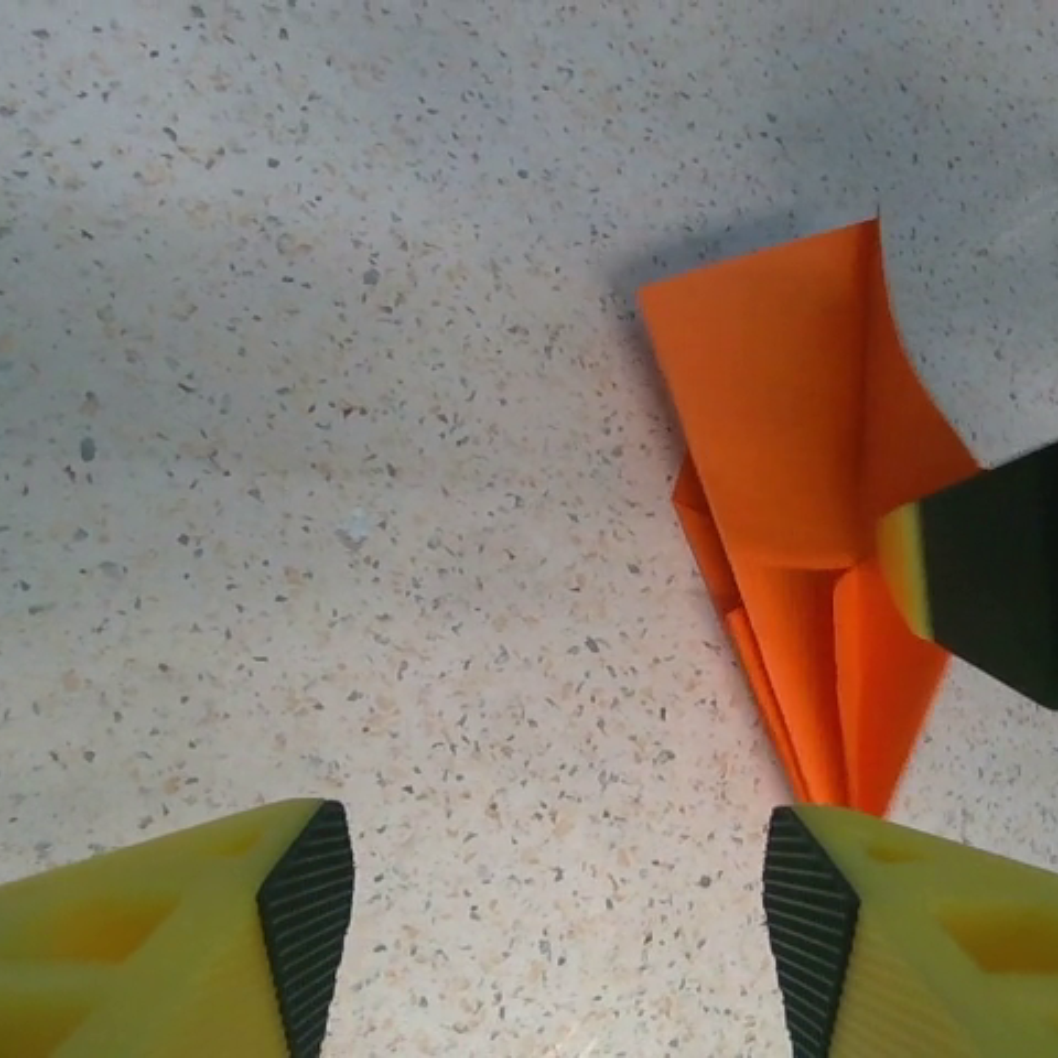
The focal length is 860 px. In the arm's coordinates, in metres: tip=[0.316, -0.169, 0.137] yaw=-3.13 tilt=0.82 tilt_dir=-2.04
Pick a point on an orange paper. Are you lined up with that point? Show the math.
Orange paper: at (814, 428)
Spot straight below the gripper: (325, 782)
Offset right in the picture: about 0.139 m
Offset up in the picture: about 0.104 m
Picture right, in the arm's axes = (cos(yaw), sin(yaw)) = (cos(-3.13), sin(-3.13)) = (-1.000, -0.012)
Picture up, in the arm's axes = (-sin(yaw), cos(yaw)) = (0.012, -1.000)
Move = offset right * picture right + offset up * picture up = 0.139 * (-1.000, -0.012) + 0.104 * (0.012, -1.000) = (-0.138, -0.106) m
New position = tip + move = (0.316, -0.169) + (-0.138, -0.106) = (0.178, -0.275) m
Distance to move = sqrt((-0.138)^2 + (-0.106)^2) = 0.174 m
Lined up (within 0.02 m)? 0.174 >= 0.02, so no
